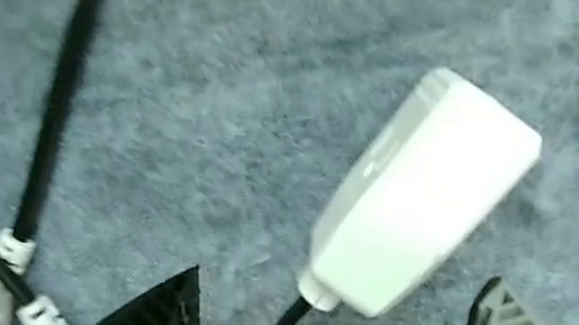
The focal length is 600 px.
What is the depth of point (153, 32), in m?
0.136
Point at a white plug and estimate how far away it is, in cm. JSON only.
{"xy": [421, 199], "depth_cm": 10.8}
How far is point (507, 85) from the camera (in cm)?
12.8
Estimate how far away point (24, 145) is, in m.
0.150
